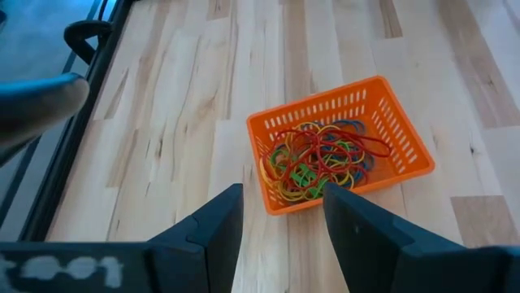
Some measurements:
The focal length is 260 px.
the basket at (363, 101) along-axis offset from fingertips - 203 mm.
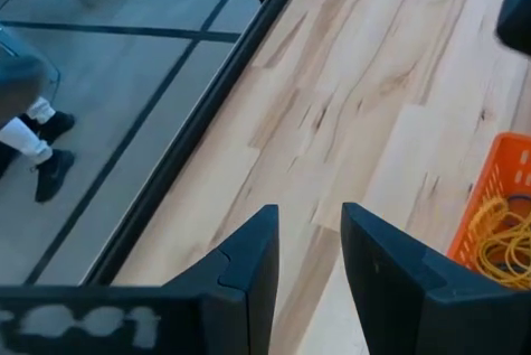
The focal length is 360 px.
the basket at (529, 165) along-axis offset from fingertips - 147 mm.
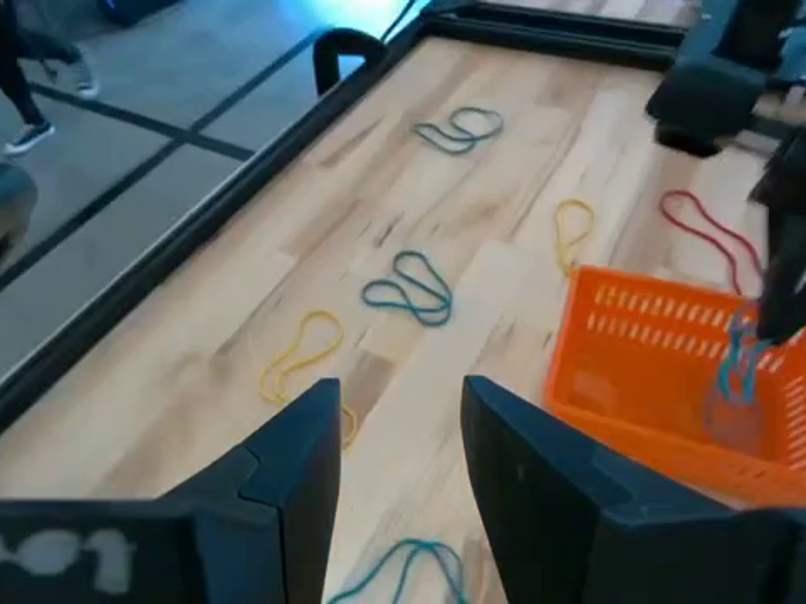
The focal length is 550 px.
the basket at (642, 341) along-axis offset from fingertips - 246 mm.
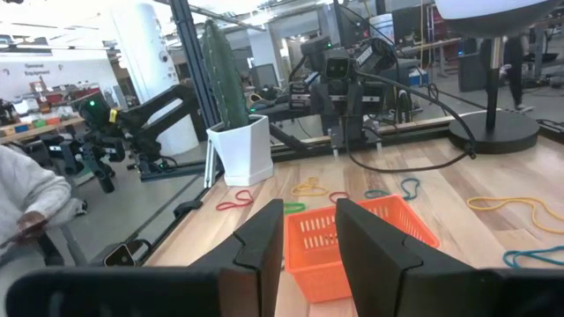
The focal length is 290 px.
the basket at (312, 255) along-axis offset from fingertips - 216 mm.
